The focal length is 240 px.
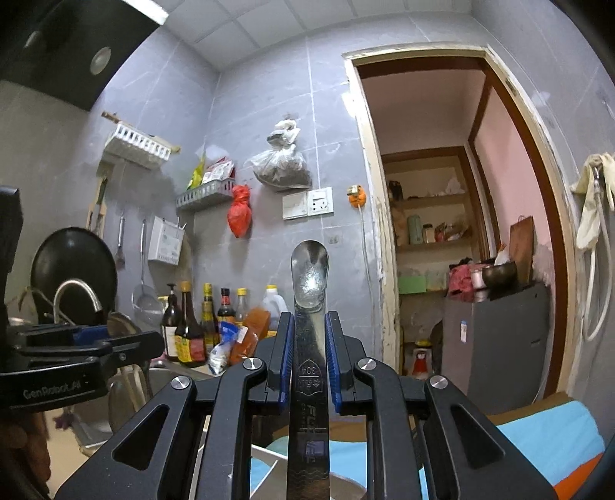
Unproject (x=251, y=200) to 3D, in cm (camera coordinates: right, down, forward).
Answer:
(-19.7, -20.7, 84.4)

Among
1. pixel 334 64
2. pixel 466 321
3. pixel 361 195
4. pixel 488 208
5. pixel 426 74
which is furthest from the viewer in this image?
pixel 488 208

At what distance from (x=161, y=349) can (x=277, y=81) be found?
117.4 cm

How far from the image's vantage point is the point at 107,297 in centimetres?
52.7

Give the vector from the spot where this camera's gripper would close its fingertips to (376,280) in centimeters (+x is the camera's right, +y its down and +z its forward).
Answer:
(20.3, 3.1, 52.6)

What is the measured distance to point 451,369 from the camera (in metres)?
1.020

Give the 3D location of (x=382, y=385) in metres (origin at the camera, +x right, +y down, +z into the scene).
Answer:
(0.026, 0.042, 0.067)

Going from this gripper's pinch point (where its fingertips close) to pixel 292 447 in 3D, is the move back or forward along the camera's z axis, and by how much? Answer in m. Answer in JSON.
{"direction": "back", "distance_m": 0.058}

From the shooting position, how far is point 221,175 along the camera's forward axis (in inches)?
31.58

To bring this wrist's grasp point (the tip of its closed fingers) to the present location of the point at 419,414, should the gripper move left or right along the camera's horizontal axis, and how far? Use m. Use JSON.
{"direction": "right", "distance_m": 0.038}

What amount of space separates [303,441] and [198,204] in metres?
0.943

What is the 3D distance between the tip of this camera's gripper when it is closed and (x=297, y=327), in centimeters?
1.5

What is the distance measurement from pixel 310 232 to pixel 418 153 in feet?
5.495

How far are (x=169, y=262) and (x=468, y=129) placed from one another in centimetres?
225.7

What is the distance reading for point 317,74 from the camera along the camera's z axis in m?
0.812

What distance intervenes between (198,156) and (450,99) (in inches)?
74.25

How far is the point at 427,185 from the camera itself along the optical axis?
6.098ft

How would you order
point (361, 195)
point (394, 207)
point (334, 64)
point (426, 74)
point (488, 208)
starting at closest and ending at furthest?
point (361, 195) → point (334, 64) → point (426, 74) → point (488, 208) → point (394, 207)

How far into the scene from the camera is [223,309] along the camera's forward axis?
2.537 feet

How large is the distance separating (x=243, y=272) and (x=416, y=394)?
2.622 ft

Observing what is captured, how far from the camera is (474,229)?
5.256 ft

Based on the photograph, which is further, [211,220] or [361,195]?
[211,220]

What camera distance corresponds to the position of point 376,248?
0.667 m

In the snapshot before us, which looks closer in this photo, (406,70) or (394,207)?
(406,70)

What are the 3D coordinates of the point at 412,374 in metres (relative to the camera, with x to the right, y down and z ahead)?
(0.732, 0.797, 1.349)

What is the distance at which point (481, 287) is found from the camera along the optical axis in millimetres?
1077

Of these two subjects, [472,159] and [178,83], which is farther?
[472,159]
